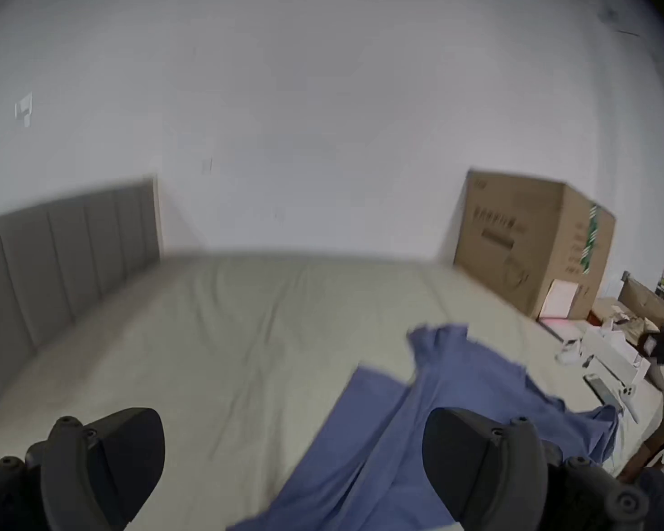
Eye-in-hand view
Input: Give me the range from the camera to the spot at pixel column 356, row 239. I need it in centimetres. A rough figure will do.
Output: Roughly 123 centimetres.
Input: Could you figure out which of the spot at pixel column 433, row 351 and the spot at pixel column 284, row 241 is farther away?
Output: The spot at pixel column 284, row 241.
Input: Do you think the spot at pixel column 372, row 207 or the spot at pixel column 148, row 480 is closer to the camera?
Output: The spot at pixel column 148, row 480.
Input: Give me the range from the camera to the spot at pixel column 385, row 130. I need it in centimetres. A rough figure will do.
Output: Roughly 107 centimetres.
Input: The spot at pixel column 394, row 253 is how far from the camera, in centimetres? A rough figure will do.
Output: Roughly 125 centimetres.
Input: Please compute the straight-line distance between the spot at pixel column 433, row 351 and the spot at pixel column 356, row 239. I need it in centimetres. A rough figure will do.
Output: Roughly 77 centimetres.
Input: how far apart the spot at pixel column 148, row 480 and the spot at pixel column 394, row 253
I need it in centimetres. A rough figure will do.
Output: Roughly 126 centimetres.
